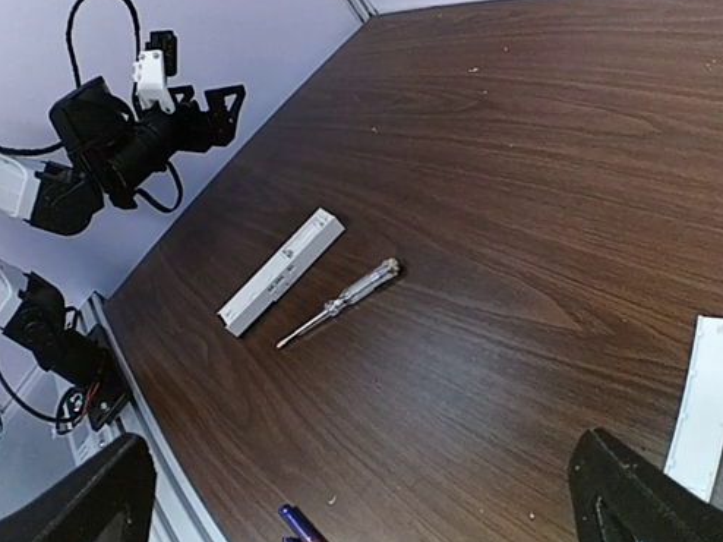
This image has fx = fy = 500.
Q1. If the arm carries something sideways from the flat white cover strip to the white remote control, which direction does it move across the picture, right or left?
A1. Left.

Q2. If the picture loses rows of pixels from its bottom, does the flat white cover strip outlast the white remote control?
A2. No.

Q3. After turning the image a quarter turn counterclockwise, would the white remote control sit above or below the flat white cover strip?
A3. Below.

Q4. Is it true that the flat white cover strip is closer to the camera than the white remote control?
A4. Yes.

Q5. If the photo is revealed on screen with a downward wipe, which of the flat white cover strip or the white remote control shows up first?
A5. The white remote control.

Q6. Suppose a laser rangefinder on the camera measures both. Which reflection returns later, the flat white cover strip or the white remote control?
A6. The white remote control.

